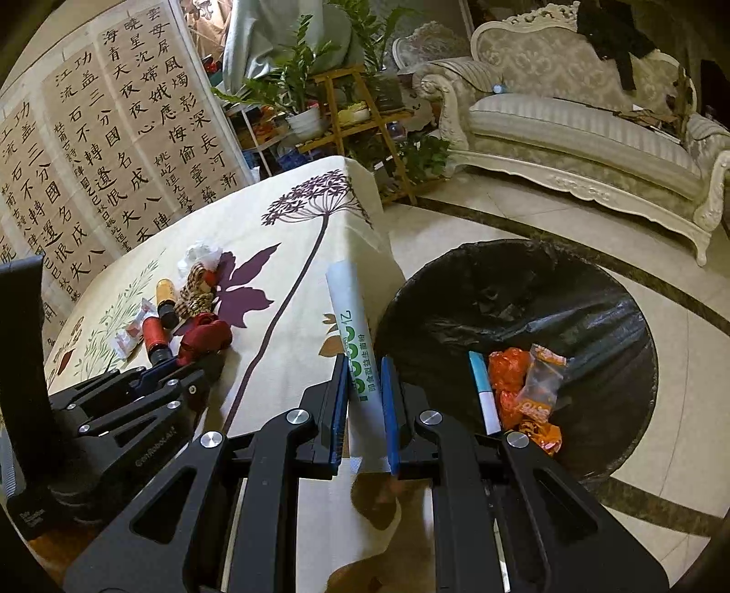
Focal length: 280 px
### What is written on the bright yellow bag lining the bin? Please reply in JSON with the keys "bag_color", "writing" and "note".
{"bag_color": "black", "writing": null, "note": "The bag lining the bin is black, not bright yellow, and no writing can be seen on it."}

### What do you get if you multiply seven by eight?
Fifty-six

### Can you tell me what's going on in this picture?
A black gripper holds a flat white wrapper with green print beside a table, next to a bin lined with a black bag that has some litter in it.

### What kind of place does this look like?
It looks like a living room in a home, with a tiled floor and an ornate sofa.

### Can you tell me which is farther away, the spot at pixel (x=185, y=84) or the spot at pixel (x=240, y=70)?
Seen from the camera, of the spot at pixel (x=185, y=84) and the spot at pixel (x=240, y=70) the further one is the spot at pixel (x=240, y=70).

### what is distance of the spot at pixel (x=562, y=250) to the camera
Along the camera's viewing axis, the spot at pixel (x=562, y=250) is 0.258 m out.

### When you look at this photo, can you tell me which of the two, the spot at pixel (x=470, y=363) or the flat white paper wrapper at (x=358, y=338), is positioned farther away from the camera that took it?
Seen from the camera, of the spot at pixel (x=470, y=363) and the flat white paper wrapper at (x=358, y=338) the further one is the spot at pixel (x=470, y=363).

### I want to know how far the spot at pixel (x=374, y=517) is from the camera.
The spot at pixel (x=374, y=517) has a depth from the camera of 0.099 m.

